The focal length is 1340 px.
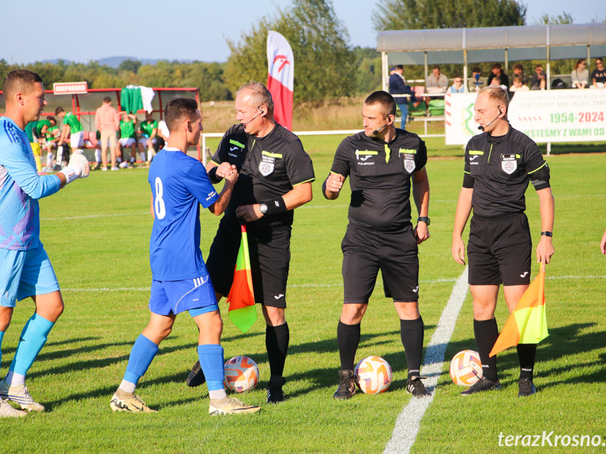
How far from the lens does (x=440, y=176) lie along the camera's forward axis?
38795 millimetres

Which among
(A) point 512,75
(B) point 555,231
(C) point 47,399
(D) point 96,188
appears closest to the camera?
(C) point 47,399

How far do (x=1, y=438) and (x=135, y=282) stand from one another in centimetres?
952

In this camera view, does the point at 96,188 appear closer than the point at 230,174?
No

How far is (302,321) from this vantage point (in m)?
14.1

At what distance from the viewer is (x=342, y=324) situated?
32.9 feet

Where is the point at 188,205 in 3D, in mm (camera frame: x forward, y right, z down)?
(8805, -755, -141)

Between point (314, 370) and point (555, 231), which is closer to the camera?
point (314, 370)

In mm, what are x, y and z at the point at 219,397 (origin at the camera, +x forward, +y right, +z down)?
(8987, -563, 1148)

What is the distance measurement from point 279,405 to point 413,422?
3.93 feet

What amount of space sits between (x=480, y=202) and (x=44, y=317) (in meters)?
3.28

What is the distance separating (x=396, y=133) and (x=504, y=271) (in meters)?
1.34

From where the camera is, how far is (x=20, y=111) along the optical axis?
9128 mm

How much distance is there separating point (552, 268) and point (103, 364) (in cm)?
824

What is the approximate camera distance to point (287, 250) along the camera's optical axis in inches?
401

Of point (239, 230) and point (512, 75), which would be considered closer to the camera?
point (239, 230)

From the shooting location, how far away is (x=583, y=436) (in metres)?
8.14

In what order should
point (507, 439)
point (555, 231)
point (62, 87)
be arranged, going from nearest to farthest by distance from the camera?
1. point (507, 439)
2. point (555, 231)
3. point (62, 87)

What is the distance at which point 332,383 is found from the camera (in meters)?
10.5

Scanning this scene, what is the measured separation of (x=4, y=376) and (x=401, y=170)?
12.4 feet

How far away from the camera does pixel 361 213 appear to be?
1004cm

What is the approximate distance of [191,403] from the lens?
9664 millimetres

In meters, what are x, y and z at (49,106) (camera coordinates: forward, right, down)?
(57.51, -10.93, -5.18)
